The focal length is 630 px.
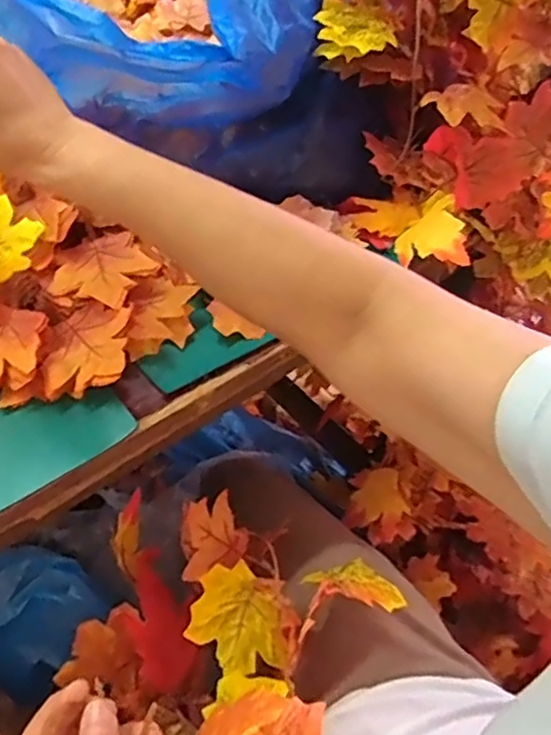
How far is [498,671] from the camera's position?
1.085 meters

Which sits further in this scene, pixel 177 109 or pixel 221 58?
pixel 177 109

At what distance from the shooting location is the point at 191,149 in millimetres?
565

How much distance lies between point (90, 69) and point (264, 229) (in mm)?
282

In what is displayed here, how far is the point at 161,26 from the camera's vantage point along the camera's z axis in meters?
0.614

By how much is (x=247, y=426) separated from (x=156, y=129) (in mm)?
721

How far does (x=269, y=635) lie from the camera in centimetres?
56.7

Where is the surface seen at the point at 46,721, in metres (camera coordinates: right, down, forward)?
(-0.112, 0.167, 0.335)

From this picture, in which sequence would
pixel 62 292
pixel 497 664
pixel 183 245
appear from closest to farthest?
pixel 183 245
pixel 62 292
pixel 497 664

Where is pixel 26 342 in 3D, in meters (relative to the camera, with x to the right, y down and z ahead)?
(-0.188, -0.021, 0.472)

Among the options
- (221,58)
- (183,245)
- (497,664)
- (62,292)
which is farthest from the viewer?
(497,664)

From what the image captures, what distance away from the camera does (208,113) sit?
550mm

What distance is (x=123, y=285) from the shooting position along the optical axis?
513 millimetres

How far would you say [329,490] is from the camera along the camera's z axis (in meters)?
1.103

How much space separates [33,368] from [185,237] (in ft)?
0.549

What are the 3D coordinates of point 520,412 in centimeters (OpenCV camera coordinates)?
(10.3, 1.7, 28.3)

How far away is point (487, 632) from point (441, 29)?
0.877 metres

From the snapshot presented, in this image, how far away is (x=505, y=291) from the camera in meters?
0.778

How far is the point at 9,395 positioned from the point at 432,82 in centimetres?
47.4

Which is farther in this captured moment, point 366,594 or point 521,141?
point 521,141

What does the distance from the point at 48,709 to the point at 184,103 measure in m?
0.451

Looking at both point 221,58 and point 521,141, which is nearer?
point 221,58

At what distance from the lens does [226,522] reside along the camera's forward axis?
0.606 m
